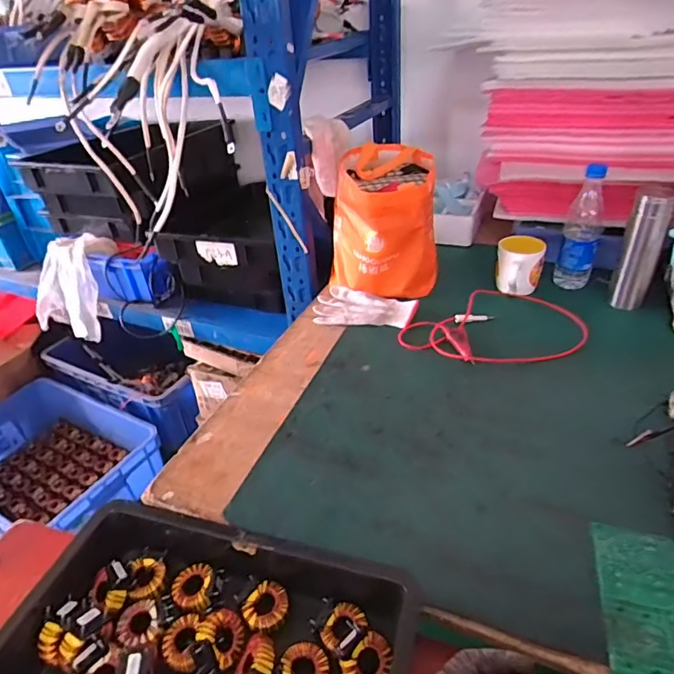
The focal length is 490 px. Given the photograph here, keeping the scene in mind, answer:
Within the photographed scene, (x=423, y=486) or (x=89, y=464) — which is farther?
(x=89, y=464)

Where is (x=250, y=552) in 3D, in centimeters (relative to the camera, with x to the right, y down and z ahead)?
(-9.0, 22.5, 50.7)

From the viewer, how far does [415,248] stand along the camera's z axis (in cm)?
89.7

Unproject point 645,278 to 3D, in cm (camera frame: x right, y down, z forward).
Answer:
(53.0, -10.0, 83.4)

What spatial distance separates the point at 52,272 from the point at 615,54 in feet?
4.73

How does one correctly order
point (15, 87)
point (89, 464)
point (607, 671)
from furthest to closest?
1. point (89, 464)
2. point (15, 87)
3. point (607, 671)

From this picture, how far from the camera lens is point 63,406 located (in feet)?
5.52

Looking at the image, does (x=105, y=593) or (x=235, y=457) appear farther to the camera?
(x=235, y=457)

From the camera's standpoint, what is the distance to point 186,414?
1519 mm

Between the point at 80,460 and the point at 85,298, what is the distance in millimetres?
561

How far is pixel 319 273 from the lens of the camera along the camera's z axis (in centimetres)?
104.2

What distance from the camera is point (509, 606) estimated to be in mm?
471

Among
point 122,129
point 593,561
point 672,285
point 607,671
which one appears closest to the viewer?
point 607,671

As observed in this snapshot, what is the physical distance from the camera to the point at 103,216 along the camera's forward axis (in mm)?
1323

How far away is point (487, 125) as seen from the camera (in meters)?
1.10

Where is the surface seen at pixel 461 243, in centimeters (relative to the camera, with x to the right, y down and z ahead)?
(29.1, -21.7, 113.4)

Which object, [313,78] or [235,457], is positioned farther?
[313,78]

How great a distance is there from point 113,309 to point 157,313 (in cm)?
16.8

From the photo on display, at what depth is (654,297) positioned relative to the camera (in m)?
0.83

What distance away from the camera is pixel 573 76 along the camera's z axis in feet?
3.34

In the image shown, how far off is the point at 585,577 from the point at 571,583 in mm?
18

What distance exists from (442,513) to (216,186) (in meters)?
1.46

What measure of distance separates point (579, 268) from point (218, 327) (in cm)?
84.0
